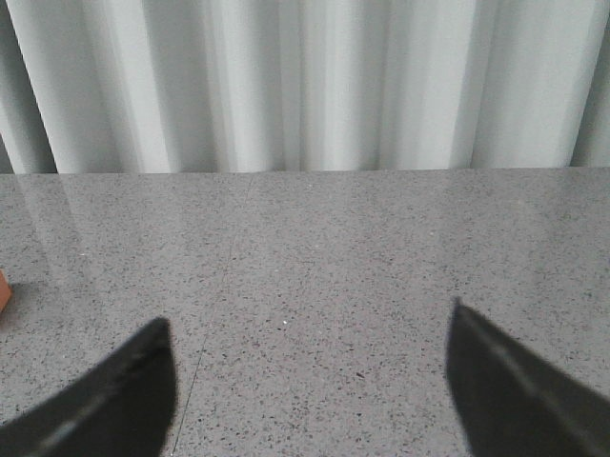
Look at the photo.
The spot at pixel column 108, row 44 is 16.9 cm above the table.
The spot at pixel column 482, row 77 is 11.7 cm above the table.
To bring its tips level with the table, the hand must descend 19.2 cm.
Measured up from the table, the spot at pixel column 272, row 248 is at 0.0 cm.
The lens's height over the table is 27.9 cm.
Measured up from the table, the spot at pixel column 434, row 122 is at 6.1 cm.
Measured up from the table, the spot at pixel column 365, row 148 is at 2.4 cm.
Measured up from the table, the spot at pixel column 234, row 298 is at 0.0 cm.
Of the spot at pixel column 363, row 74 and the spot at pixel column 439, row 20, the spot at pixel column 439, row 20 is higher.
